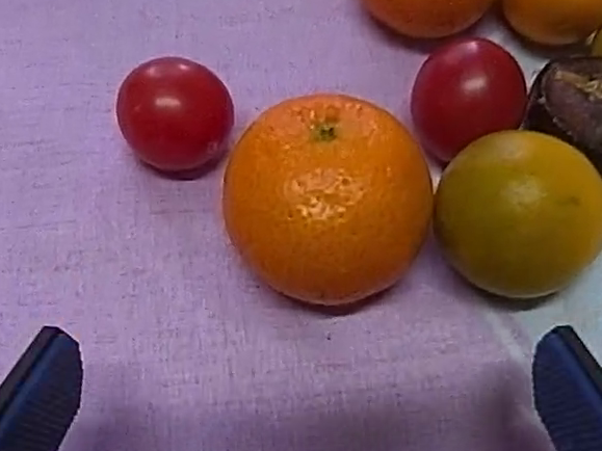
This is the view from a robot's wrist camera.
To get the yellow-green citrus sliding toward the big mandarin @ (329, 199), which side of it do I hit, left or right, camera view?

right

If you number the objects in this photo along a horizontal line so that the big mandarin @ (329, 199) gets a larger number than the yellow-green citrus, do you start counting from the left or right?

right

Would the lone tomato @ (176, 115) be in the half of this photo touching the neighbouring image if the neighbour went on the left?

yes

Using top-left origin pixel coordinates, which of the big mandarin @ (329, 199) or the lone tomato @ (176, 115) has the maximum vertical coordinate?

the big mandarin

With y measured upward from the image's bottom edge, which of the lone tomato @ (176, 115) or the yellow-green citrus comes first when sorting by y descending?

the lone tomato

